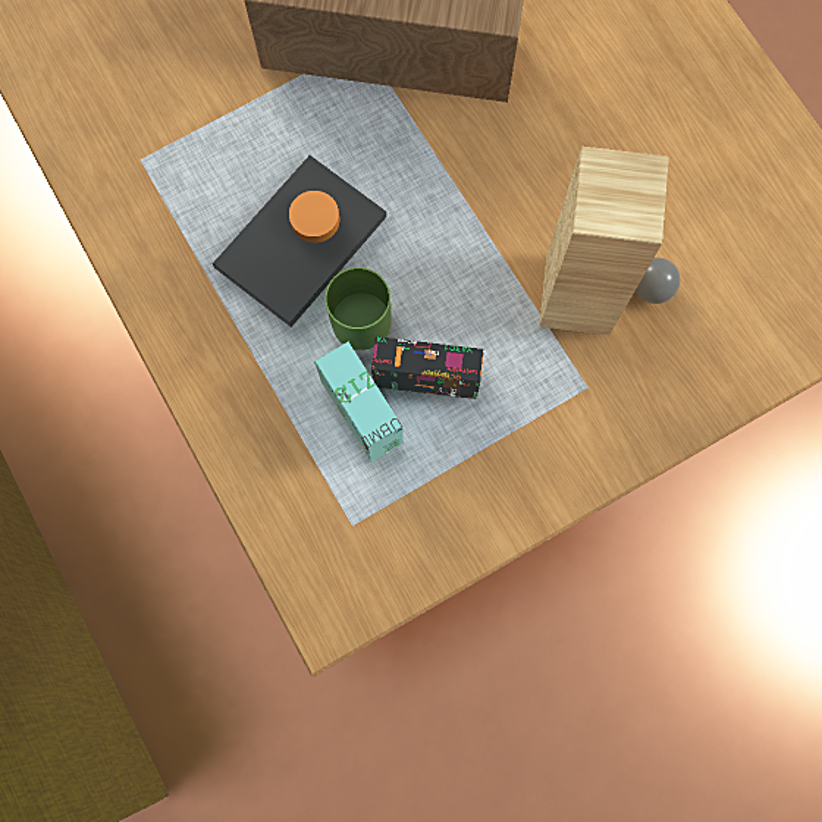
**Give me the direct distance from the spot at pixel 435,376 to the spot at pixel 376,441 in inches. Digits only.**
3

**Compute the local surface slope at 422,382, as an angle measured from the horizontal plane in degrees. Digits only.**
89

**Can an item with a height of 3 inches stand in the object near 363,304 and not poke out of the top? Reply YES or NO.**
NO

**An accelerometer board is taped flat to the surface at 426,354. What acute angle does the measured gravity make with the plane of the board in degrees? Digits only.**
90

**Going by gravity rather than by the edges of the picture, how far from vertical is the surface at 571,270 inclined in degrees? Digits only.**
0

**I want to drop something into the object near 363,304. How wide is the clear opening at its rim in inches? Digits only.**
2

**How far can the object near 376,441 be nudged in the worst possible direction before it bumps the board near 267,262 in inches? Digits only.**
2

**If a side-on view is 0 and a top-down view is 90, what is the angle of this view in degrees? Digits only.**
76

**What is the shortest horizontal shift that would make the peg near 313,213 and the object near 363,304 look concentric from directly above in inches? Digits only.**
4

